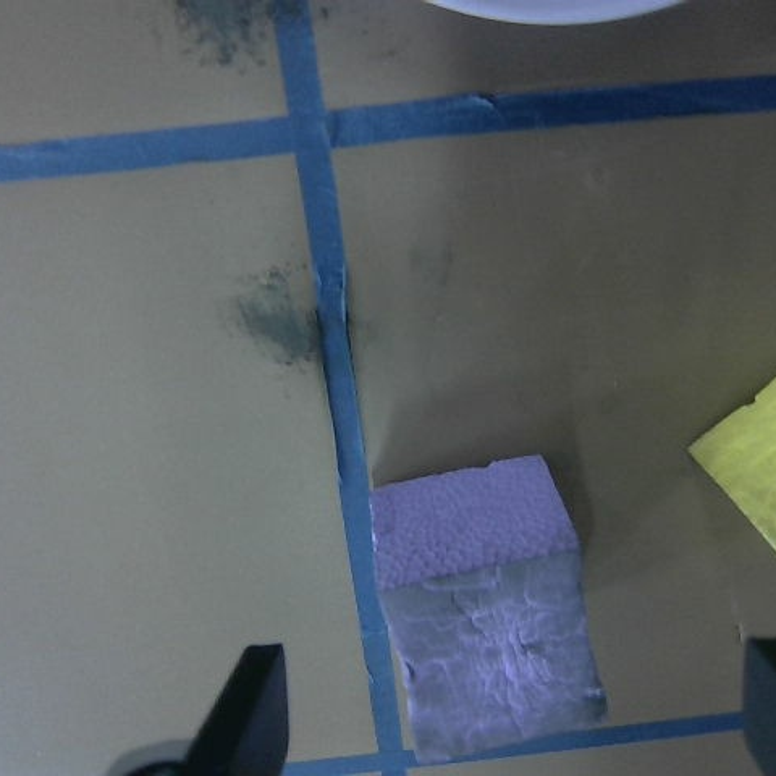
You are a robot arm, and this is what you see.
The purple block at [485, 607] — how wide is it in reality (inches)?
2.1 inches.
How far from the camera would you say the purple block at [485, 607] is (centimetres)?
20.4 centimetres.
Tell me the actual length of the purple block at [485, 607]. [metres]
0.084 metres.
